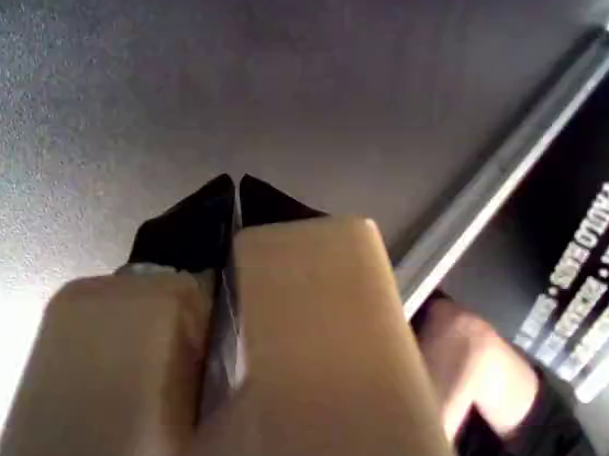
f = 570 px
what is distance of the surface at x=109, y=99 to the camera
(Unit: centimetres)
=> 20.6 centimetres
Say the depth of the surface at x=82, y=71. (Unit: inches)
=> 7.6 inches
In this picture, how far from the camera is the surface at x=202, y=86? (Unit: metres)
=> 0.228 metres
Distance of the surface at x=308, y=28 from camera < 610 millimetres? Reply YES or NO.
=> YES
